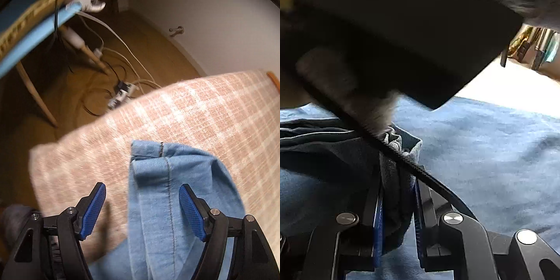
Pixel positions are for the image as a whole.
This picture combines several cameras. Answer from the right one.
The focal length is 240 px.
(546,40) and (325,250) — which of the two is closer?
(325,250)

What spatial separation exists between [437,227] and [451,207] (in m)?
0.014

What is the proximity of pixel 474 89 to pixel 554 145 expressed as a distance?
0.153m

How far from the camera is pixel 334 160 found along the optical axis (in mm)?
168

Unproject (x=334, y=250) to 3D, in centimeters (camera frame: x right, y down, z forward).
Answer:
(-2.4, 3.3, 6.4)

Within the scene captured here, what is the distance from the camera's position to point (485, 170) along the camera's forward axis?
0.219 meters

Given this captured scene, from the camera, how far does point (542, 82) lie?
22.28 inches

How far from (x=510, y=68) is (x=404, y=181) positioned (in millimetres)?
537

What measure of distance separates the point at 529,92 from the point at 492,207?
1.178 ft

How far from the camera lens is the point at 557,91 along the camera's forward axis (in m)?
0.559

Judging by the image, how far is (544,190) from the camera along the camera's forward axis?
0.219 m

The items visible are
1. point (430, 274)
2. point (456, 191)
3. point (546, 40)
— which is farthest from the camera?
point (546, 40)

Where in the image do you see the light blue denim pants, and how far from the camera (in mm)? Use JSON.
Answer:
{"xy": [520, 162], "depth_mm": 244}

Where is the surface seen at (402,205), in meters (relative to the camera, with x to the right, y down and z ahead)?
(-0.008, 0.030, 0.109)

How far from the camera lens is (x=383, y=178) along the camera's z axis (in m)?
0.105

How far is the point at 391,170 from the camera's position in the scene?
0.103 m

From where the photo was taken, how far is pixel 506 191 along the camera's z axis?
204mm

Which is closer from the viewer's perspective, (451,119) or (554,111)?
(451,119)
